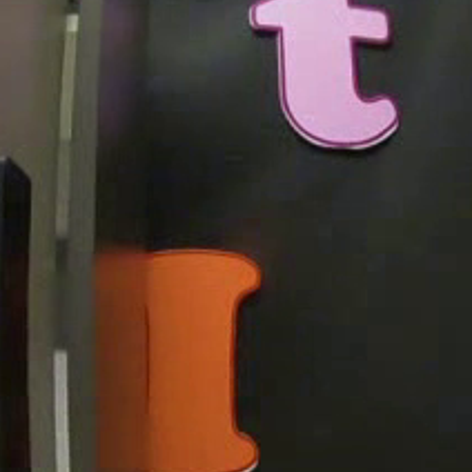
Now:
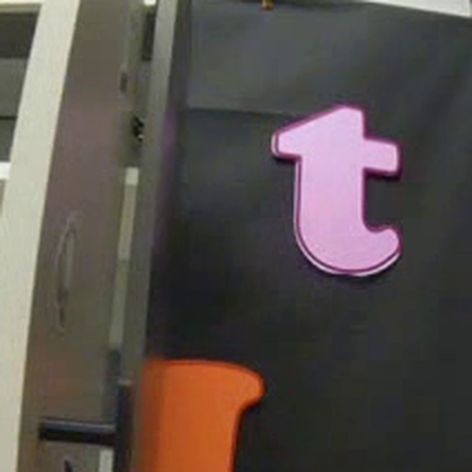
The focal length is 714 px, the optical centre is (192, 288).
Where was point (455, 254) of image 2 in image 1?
[458, 125]
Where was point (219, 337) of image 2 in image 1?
[205, 223]
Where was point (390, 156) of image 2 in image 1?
[379, 24]
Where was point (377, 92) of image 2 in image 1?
out of view
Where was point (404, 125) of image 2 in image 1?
out of view
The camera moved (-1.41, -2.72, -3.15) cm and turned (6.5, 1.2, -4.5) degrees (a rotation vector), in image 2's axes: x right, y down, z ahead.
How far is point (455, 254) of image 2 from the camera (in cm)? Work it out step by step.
Match in image 1: (458, 125)
Lens distortion: too large to triangulate
Depth: about 44.6 cm
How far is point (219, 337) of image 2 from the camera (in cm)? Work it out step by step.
Match in image 1: (205, 223)
Lens distortion: too large to triangulate
Depth: about 42.0 cm
